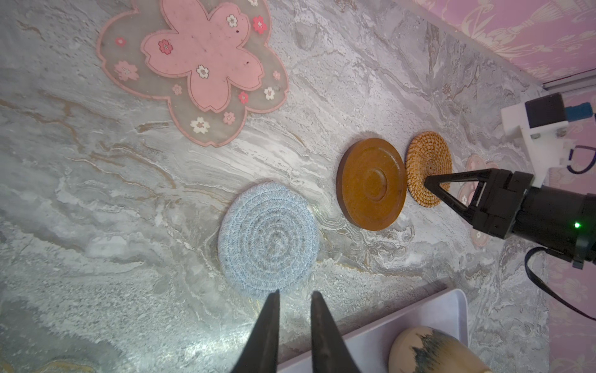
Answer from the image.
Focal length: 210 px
[request] To pick up the blue coaster @ (268, 241), how wide is it across? A rough figure will do.
[reply] 4 inches or so.
[request] Say which is nearer to the lens: the brown disc @ (371, 187) or the blue coaster @ (268, 241).
[reply] The blue coaster is closer to the camera.
